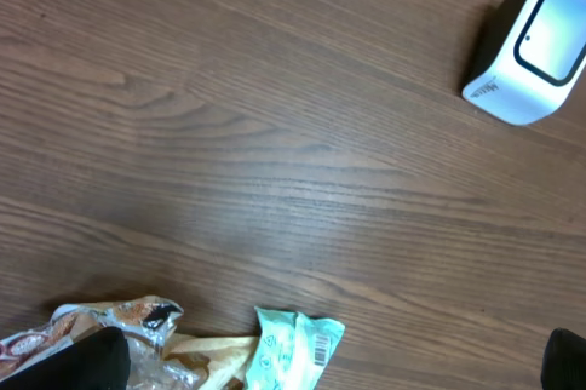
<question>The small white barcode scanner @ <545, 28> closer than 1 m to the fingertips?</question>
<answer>Yes.</answer>
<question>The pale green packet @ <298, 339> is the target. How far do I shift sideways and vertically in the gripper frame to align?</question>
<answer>Left: 0.028 m, down: 0.166 m.</answer>
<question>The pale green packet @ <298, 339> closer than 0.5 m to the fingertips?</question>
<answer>Yes.</answer>
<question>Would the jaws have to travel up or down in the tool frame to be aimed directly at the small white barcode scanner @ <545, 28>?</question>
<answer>Up.</answer>
